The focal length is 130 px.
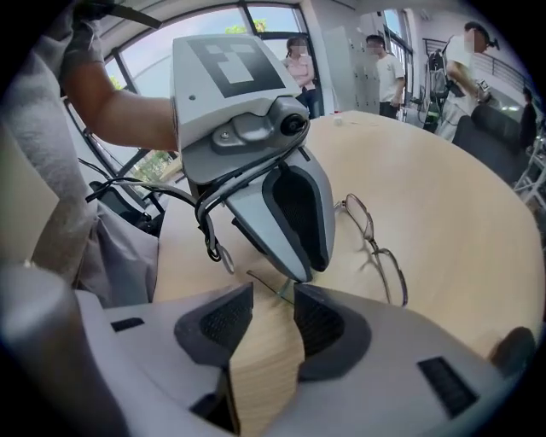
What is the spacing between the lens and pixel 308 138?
349 millimetres

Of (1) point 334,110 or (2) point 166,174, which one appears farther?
(1) point 334,110

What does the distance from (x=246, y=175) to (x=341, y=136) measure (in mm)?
374

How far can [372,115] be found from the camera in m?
0.40

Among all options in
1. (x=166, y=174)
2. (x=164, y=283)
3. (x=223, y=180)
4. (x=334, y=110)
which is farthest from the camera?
(x=334, y=110)

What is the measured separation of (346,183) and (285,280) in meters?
0.18

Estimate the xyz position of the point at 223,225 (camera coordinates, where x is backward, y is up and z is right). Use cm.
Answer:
(-22.0, -0.9, -8.6)

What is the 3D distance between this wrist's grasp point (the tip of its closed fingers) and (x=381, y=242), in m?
0.14

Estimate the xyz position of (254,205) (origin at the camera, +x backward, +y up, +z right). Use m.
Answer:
(-0.103, 0.012, -0.014)

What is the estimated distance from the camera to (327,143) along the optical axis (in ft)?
0.98

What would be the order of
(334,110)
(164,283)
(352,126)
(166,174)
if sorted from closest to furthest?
(164,283), (352,126), (166,174), (334,110)

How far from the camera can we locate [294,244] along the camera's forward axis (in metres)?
0.11

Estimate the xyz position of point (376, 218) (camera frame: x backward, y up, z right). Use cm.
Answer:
(-14.5, 0.3, 13.9)

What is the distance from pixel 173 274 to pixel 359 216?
1.023 ft

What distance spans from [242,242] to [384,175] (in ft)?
0.89

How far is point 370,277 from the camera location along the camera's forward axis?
0.11m

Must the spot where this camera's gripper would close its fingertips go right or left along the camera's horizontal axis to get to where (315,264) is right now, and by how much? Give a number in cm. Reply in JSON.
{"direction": "right", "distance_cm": 4.9}

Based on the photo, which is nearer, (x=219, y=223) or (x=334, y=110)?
(x=219, y=223)

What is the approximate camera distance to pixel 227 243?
0.638ft

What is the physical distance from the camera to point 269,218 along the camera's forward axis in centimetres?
10.5

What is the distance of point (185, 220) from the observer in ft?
0.89

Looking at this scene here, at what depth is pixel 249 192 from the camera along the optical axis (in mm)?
102

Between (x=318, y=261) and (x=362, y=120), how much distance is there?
1.921ft

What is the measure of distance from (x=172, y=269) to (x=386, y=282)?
31.8 cm

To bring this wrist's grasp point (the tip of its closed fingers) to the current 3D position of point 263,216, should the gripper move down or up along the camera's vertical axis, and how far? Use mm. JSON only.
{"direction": "up", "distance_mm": 56}

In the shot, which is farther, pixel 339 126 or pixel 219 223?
pixel 339 126

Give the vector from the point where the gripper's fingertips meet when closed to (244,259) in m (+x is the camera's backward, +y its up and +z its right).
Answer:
(-0.062, 0.000, -0.031)
